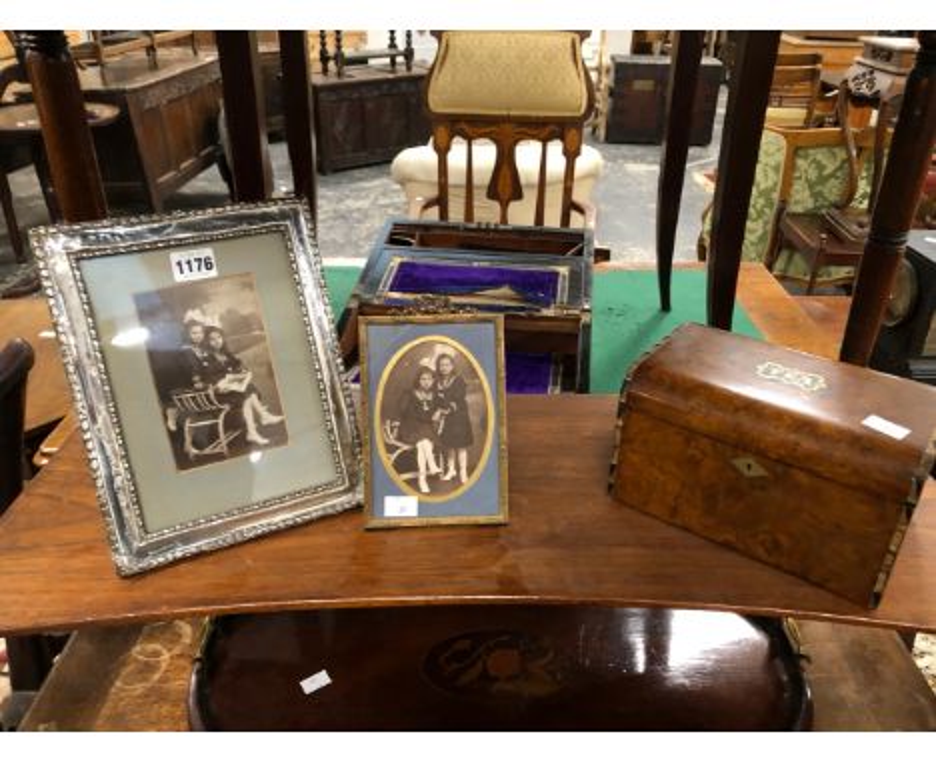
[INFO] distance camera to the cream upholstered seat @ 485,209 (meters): 2.8
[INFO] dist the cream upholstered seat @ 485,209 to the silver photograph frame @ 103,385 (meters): 1.9
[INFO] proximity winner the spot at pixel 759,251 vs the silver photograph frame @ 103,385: silver photograph frame @ 103,385
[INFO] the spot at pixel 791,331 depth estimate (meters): 1.8
